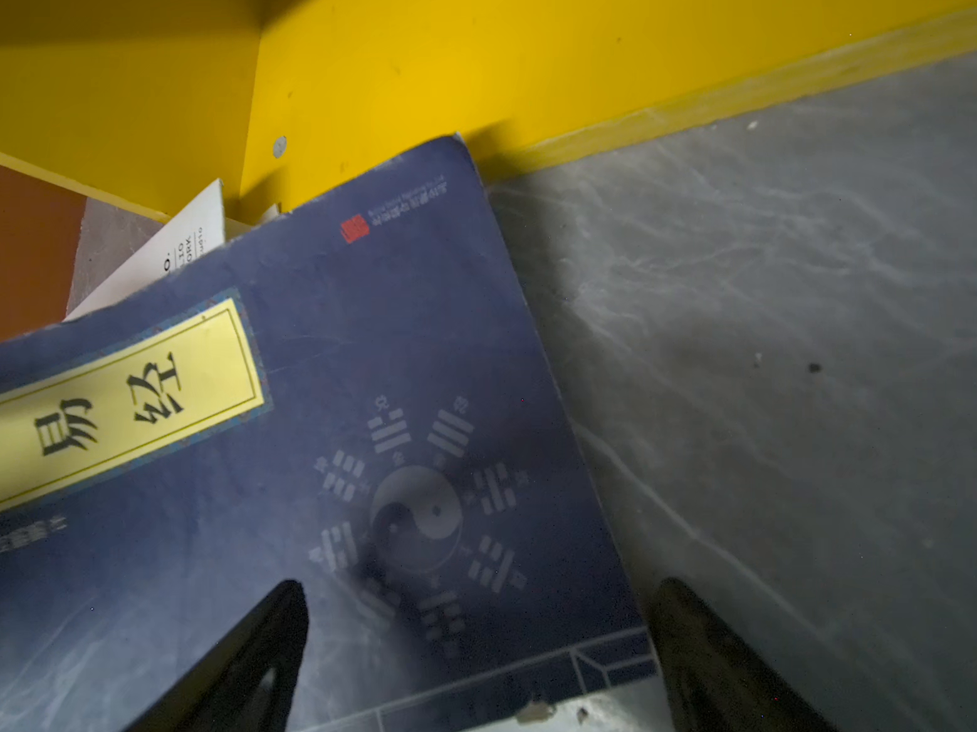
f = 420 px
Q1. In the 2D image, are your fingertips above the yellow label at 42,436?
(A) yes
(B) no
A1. (B)

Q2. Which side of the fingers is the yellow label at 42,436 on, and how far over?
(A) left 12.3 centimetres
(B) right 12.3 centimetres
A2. (A)

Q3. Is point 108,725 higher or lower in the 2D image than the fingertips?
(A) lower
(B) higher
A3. (A)

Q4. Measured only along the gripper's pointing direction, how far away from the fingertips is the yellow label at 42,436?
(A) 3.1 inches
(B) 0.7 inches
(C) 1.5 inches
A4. (C)

